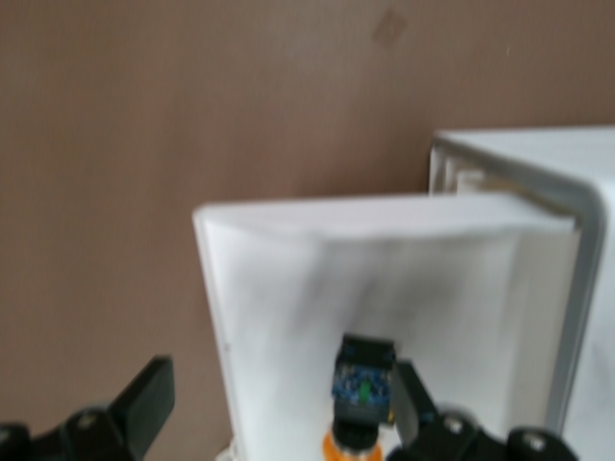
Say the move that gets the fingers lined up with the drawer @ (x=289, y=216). I'd say 2 mm right and 65 mm up.
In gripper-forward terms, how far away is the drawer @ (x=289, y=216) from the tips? 18 mm in the pointing direction.
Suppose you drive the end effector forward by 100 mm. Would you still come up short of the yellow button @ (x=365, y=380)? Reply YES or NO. NO
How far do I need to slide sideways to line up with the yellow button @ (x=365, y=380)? Something like 42 mm right.
